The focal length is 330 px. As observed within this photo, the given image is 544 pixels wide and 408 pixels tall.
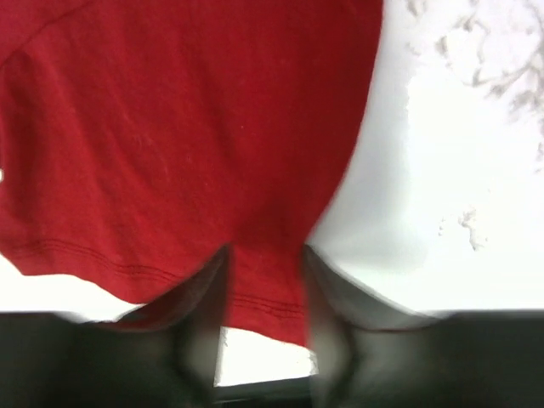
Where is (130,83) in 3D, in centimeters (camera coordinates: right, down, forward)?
(-5.7, -4.9, 13.5)

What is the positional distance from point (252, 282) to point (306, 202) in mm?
53

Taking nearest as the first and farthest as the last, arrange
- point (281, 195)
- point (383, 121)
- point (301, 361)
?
point (383, 121)
point (281, 195)
point (301, 361)

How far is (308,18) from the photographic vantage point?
110 mm

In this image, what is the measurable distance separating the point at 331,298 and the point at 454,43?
88mm

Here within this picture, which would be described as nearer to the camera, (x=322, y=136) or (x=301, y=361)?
(x=322, y=136)

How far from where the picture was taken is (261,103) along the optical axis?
126mm

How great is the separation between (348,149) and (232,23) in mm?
61

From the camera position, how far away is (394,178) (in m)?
0.127

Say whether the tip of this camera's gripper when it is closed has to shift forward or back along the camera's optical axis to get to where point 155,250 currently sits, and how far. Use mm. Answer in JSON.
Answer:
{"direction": "forward", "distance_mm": 23}

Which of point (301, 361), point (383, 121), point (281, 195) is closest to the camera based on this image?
point (383, 121)

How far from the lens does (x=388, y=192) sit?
13.0 centimetres

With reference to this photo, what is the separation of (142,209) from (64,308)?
0.379 ft

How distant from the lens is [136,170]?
0.153 meters

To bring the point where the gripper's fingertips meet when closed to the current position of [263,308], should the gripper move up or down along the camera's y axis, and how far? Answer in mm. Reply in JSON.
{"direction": "down", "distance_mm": 32}

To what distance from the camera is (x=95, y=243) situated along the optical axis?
0.181 meters

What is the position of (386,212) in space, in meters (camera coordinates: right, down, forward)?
(0.047, 0.003, 0.134)

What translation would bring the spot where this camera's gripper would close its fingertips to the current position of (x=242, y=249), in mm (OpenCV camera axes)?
(-11, 1, 10)

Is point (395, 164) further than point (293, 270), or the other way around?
point (293, 270)

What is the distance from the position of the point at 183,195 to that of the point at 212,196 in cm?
1.4

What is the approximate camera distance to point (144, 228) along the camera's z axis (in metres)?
0.167

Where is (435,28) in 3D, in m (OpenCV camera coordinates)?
(0.052, -0.056, 0.104)

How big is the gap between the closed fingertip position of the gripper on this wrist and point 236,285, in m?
0.032

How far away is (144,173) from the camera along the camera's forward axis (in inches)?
5.99

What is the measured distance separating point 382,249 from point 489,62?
78 mm

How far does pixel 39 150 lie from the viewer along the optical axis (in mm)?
165

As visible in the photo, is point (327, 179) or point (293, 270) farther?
point (293, 270)
